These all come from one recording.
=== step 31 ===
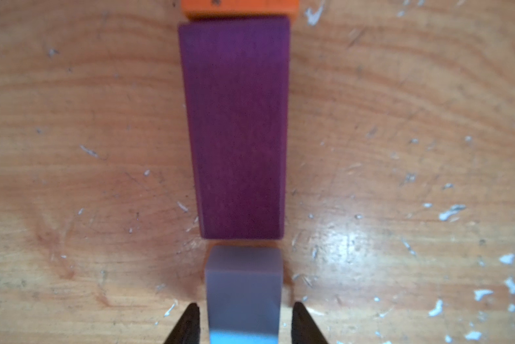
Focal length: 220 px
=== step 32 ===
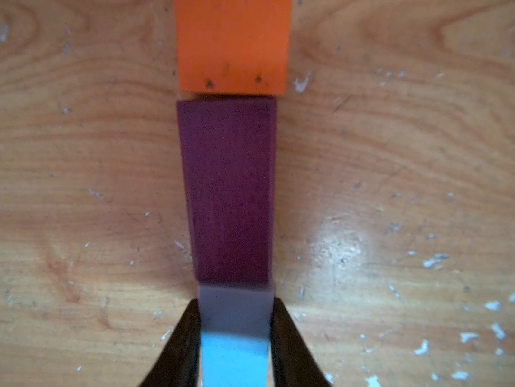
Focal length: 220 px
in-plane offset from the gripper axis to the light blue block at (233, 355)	0.0 inches left, 0.4 inches down.
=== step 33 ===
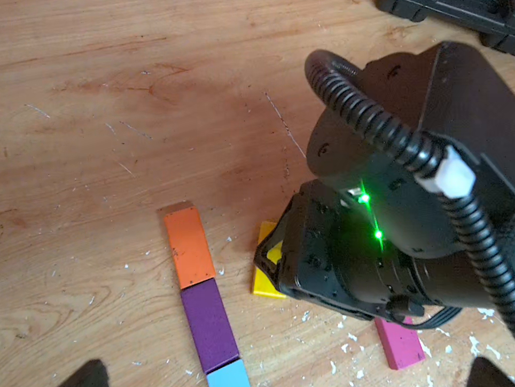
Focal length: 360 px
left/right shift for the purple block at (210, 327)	2.4 inches left.
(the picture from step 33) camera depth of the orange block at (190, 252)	11.8 inches.
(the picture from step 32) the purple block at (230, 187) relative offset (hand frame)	0.1 inches left, 2.3 inches up, 0.1 inches back.
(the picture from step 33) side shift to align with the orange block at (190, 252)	3.2 inches left.
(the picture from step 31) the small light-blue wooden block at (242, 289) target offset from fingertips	0.0 inches left, 0.8 inches up, 0.2 inches back.
